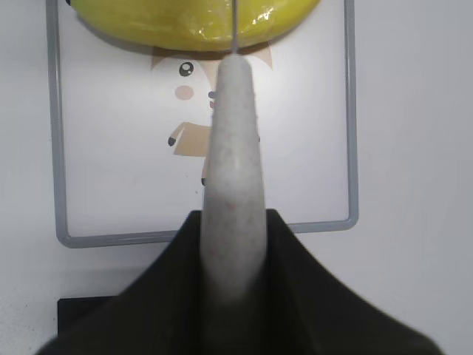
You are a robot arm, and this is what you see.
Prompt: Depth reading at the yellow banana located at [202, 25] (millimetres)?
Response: Somewhere near 238 mm.

